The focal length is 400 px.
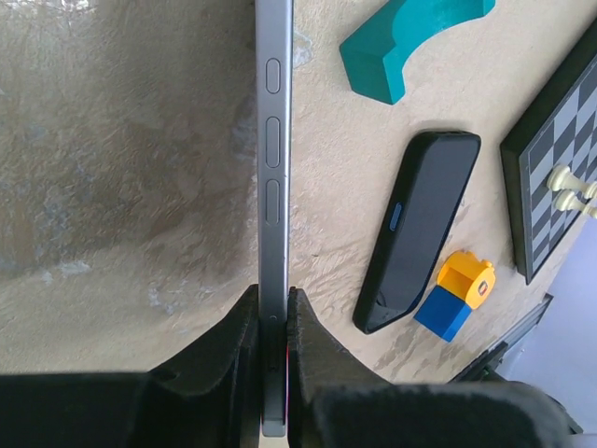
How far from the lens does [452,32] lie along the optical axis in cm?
21.5

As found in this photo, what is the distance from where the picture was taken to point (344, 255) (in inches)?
9.73

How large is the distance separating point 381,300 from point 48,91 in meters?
0.232

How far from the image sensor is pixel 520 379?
36.35 inches

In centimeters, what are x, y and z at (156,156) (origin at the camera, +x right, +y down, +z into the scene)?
(-5.0, -2.3, 13.9)

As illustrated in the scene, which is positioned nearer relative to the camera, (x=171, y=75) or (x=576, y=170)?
(x=171, y=75)

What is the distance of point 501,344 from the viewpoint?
0.714 meters

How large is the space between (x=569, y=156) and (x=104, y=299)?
0.426 meters

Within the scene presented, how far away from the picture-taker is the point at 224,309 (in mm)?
198

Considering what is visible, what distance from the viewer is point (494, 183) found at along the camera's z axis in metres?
0.352

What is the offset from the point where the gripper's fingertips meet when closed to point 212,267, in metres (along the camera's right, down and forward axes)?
(-0.031, -0.006, 0.032)

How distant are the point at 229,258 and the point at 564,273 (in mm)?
843

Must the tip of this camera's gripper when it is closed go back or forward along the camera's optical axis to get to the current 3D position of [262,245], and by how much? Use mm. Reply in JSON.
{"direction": "back", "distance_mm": 48}

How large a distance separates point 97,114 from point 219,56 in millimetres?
45

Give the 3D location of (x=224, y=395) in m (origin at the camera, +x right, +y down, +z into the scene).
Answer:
(-0.011, 0.026, 0.061)

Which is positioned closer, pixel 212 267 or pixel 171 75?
pixel 171 75

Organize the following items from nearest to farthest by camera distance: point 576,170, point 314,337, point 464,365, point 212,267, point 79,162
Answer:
point 314,337, point 79,162, point 212,267, point 576,170, point 464,365

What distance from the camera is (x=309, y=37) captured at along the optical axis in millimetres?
158

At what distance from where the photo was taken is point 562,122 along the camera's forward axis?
33.1 cm

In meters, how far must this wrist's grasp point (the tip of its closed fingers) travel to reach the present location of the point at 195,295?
0.051

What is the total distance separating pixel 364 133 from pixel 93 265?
13.9 centimetres

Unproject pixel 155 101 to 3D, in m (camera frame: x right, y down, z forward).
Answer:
(-0.047, -0.040, 0.130)

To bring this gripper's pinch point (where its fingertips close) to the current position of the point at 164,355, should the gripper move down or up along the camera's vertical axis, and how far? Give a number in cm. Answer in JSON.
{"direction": "down", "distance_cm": 3.6}

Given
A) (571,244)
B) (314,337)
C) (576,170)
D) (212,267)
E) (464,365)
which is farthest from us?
(571,244)

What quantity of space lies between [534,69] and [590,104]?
102 mm

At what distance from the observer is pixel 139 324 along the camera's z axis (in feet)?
0.552

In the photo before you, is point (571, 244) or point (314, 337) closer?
point (314, 337)
